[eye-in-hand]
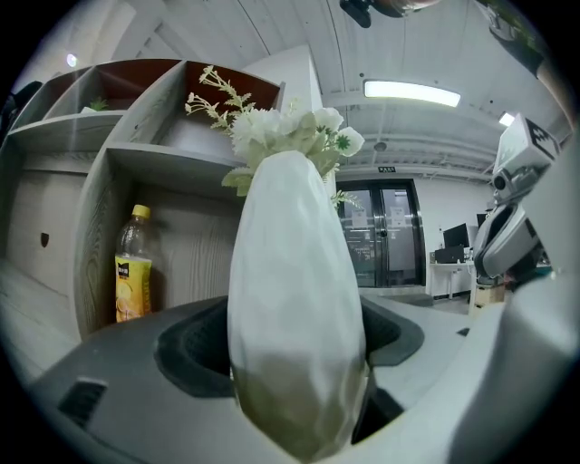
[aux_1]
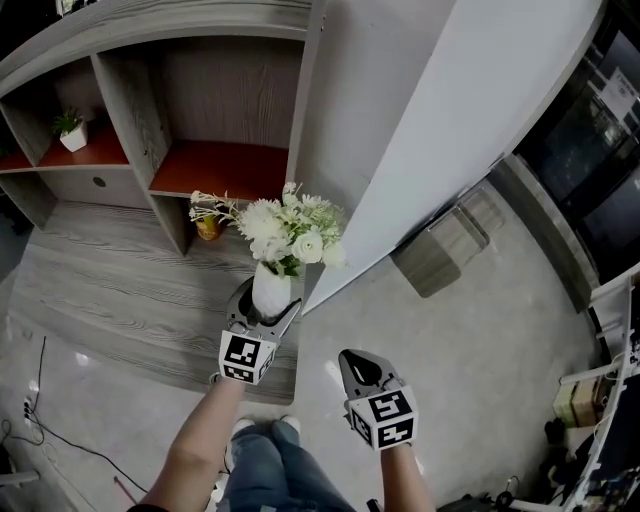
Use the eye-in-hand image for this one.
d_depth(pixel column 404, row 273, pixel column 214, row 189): 2.08 m
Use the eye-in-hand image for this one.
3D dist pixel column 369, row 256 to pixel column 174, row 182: 3.09 m
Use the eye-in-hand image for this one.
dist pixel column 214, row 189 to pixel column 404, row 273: 3.36 m
